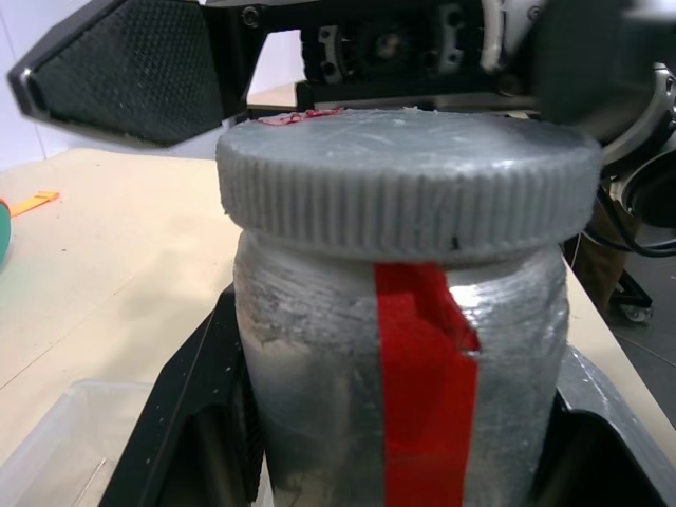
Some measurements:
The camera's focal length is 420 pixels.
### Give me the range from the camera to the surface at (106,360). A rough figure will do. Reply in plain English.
12 inches.

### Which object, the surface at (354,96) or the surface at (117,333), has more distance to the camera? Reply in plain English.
The surface at (117,333) is the more distant one.

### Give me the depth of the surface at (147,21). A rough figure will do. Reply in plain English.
It's roughly 3 inches from the lens.

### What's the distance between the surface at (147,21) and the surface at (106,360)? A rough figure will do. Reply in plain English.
It's about 11 inches.

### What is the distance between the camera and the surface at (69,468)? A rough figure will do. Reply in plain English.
It's 8 inches away.

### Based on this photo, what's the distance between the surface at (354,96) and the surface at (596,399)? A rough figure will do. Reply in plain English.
It's about 4 inches.

